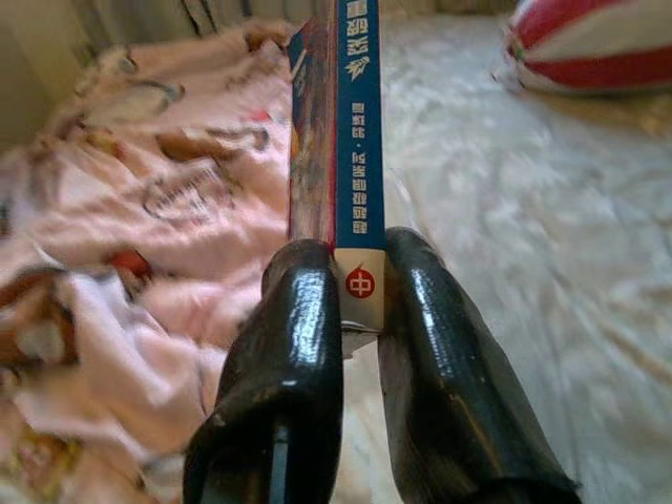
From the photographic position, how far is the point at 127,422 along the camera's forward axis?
1.123 feet

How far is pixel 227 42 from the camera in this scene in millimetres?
1009

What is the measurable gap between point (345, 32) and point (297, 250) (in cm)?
5.4

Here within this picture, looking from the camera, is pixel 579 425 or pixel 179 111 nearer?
pixel 579 425

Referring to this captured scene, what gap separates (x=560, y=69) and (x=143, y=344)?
76.9 centimetres

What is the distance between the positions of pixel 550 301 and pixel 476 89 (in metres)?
0.545

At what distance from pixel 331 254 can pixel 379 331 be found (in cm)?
1.7

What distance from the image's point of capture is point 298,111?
17.4 centimetres

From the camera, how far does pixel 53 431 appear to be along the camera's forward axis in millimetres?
359

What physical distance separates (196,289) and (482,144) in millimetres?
501

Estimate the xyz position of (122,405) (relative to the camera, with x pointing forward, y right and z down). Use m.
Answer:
(0.350, -0.173, 0.133)

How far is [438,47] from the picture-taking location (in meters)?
1.026

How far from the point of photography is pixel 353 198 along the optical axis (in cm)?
8.5

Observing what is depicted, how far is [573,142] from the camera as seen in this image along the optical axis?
660 mm

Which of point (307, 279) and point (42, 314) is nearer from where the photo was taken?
point (307, 279)

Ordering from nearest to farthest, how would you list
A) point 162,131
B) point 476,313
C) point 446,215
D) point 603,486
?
point 476,313 < point 603,486 < point 446,215 < point 162,131

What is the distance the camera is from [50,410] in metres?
0.372

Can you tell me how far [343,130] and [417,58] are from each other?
101.7cm

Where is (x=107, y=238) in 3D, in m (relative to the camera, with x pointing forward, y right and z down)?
(0.505, -0.268, -0.009)

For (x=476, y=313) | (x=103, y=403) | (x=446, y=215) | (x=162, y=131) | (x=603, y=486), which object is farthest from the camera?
(x=162, y=131)

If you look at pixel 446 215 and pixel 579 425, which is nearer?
pixel 579 425

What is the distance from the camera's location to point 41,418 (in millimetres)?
370

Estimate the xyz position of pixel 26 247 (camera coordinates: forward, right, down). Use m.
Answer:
(0.515, -0.372, 0.002)
